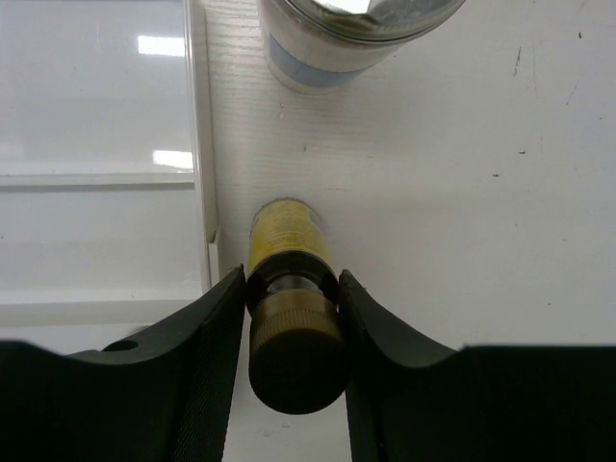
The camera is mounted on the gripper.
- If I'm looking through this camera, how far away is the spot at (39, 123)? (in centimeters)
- Approximately 21 cm.
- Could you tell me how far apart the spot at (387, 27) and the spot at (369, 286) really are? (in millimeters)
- Approximately 194 mm.
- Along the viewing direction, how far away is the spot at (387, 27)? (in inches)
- Approximately 3 in.
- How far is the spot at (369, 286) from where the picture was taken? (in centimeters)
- Approximately 26 cm.
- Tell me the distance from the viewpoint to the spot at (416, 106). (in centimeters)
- Approximately 23 cm.
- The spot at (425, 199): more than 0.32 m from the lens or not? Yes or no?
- No.
